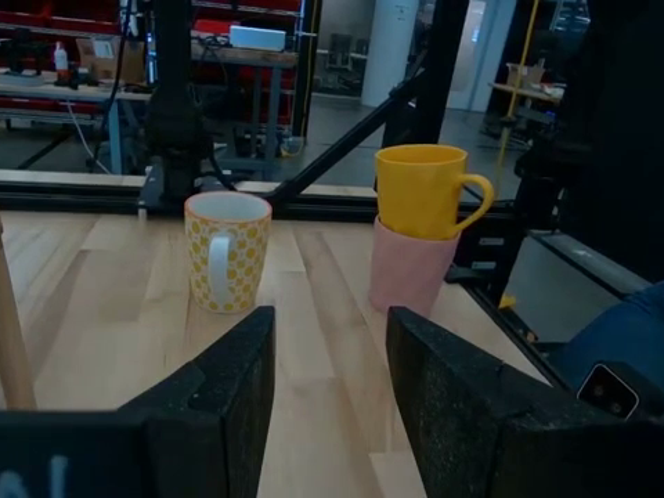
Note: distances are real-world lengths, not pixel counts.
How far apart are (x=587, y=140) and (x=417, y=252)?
0.47 metres

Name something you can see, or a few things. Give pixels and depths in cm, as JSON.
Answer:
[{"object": "pink mug", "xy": [414, 266], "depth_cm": 45.9}]

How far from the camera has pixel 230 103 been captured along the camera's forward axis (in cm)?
338.3

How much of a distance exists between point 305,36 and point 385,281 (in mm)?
3520

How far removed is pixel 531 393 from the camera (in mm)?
67

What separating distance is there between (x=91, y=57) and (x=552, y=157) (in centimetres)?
285.9

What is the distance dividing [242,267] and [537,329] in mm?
2037

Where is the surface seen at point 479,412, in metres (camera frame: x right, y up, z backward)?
(0.021, -0.024, -0.066)

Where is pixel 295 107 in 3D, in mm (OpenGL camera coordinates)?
(-306, 1156, -3645)

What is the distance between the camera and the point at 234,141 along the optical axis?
11.102 ft

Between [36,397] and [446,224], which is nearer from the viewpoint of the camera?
[36,397]

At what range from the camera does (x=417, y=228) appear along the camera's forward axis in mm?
451

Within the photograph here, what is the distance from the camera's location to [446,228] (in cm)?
45.7

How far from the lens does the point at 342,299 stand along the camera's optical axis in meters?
0.51

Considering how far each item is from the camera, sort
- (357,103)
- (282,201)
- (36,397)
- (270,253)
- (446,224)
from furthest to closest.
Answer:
1. (357,103)
2. (282,201)
3. (270,253)
4. (446,224)
5. (36,397)

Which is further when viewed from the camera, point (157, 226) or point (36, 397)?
point (157, 226)

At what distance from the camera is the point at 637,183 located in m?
2.64

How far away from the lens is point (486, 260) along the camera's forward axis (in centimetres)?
79.4
